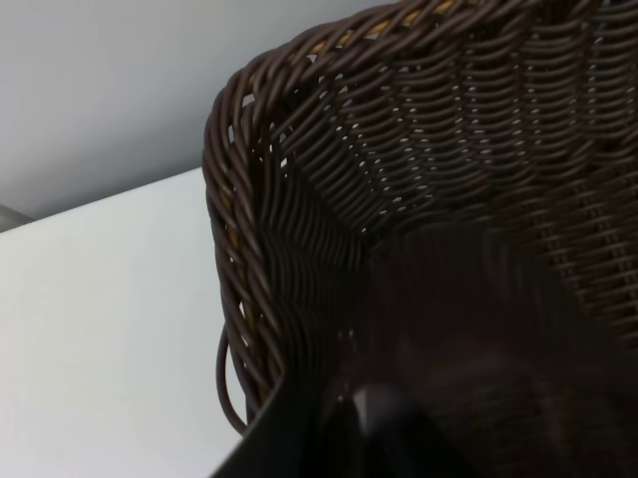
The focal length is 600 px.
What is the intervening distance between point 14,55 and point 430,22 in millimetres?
158

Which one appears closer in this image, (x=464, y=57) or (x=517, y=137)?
(x=464, y=57)

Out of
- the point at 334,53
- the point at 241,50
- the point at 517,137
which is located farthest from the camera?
the point at 241,50

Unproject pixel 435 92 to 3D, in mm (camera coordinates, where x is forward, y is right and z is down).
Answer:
(208, 40, -49)

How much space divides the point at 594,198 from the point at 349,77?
0.383ft

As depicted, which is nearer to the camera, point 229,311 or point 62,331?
point 229,311

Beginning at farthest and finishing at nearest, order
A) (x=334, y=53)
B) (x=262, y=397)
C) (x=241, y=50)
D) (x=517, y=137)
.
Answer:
1. (x=241, y=50)
2. (x=517, y=137)
3. (x=334, y=53)
4. (x=262, y=397)

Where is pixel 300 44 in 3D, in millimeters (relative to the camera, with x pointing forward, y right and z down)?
(192, -6, -61)

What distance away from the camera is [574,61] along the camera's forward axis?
0.673 feet

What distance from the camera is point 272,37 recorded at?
0.260 meters

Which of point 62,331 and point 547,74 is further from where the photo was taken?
point 62,331

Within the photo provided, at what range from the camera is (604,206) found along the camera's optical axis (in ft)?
0.800

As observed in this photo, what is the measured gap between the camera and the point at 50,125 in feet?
0.906

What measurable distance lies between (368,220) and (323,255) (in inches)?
1.42

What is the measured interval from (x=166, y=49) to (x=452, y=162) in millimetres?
125

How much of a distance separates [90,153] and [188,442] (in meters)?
0.146

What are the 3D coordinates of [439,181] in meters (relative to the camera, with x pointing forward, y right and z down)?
(0.247, 0.049, -0.022)

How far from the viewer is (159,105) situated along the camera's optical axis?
0.918 feet

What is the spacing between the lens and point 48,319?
292 millimetres

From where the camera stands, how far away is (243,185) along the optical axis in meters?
0.180

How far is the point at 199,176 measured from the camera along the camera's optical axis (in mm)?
296

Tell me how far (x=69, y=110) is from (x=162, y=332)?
0.352 feet

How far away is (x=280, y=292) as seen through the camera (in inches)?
7.17
